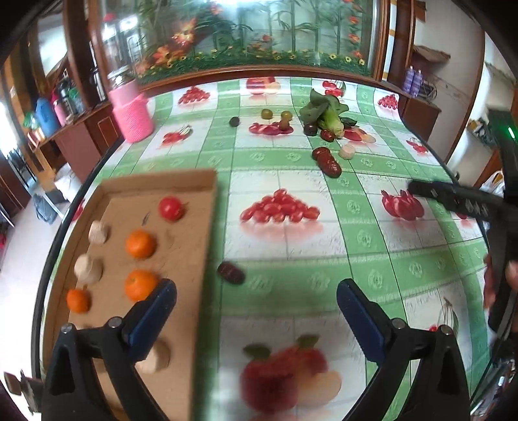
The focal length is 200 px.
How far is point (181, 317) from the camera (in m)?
0.163
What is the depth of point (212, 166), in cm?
29.3
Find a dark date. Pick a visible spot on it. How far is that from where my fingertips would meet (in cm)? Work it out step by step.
Where the fingertips would meet: at (255, 275), depth ≈ 13.1 cm
Dark date: at (230, 273), depth ≈ 18.1 cm
Forward = object depth - fingertip depth = 18.1 - 13.1 = 5.0 cm
Right of the fingertips ≈ -2.3 cm
Down from the fingertips ≈ 1.2 cm
Distance = √(forward² + right² + down²) = √(5.0² + (-2.3)² + 1.2²) = 5.6 cm
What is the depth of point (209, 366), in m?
0.138
